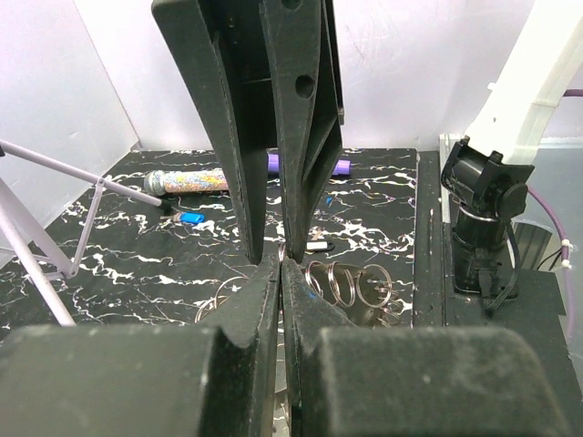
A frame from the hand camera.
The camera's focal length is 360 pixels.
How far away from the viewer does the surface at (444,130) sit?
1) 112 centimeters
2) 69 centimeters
2)
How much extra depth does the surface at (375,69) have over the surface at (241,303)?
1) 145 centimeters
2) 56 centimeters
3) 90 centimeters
2)
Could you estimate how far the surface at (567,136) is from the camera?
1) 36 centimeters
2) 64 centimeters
2)
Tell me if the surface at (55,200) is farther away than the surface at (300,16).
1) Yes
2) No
1)
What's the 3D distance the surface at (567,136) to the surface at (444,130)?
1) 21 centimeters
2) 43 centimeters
1)
